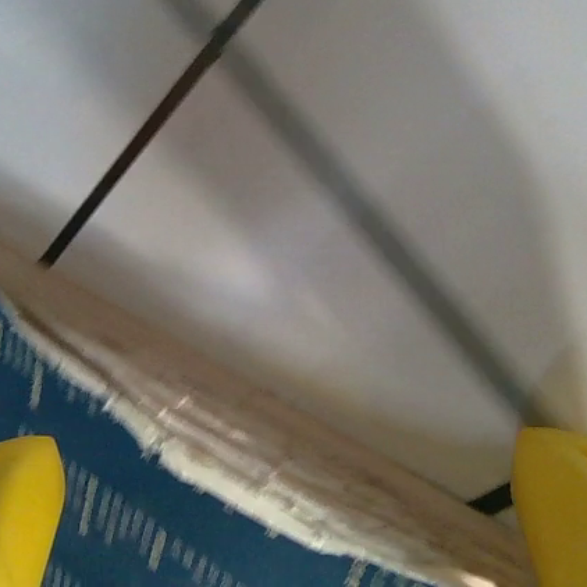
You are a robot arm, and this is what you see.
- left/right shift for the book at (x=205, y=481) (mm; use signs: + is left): 15
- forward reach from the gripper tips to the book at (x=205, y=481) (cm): 1.0
